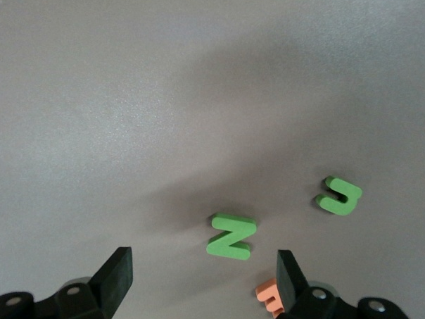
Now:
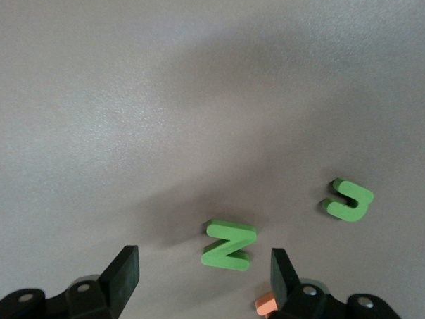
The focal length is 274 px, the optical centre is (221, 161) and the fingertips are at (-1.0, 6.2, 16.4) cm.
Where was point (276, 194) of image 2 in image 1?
[274, 190]
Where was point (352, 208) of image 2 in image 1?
[343, 203]
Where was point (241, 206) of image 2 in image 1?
[243, 201]
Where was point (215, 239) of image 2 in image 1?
[219, 230]
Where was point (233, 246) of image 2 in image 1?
[236, 237]
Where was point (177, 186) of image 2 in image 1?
[185, 183]
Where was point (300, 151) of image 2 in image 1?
[295, 151]
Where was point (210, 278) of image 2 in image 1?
[214, 266]
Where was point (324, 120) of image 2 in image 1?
[317, 124]
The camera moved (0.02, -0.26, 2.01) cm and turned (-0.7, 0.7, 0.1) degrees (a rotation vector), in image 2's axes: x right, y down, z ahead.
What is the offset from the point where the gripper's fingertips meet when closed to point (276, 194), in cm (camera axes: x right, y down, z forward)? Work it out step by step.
Same point in image 1: (274, 190)
Lens distortion: small
Corrected for the turn = (274, 190) rotated by (0.7, -0.7, -0.1) degrees = (271, 186)
Disparity in y = 186 - 194 = -8 px, too small to triangulate
Depth: about 17.4 cm
Right of the camera = (x - centre x) * depth / focal length = (276 - 221) * 17.4 / 274 = 3.5 cm
Down from the camera = (y - centre y) * depth / focal length = (194 - 161) * 17.4 / 274 = 2.1 cm
From the fingertips = (right, down, depth) - fingertips = (3.5, 2.1, 17.4) - (-1.0, 6.2, 16.4) = (4.5, -4.1, 1.0) cm
Between the fingers? no
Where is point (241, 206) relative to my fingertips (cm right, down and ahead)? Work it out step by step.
Same point in image 1: (243, 201)
Lens distortion: small
Corrected for the turn = (243, 201) rotated by (0.7, -0.7, -0.1) degrees = (240, 198)
Disparity in y = 198 - 206 = -8 px, too small to triangulate
Depth: about 17.5 cm
Right of the camera = (x - centre x) * depth / focal length = (241 - 221) * 17.5 / 274 = 1.3 cm
Down from the camera = (y - centre y) * depth / focal length = (206 - 161) * 17.5 / 274 = 2.9 cm
From the fingertips = (right, down, depth) - fingertips = (1.3, 2.9, 17.5) - (-1.0, 6.2, 16.4) = (2.3, -3.3, 1.1) cm
Between the fingers? no
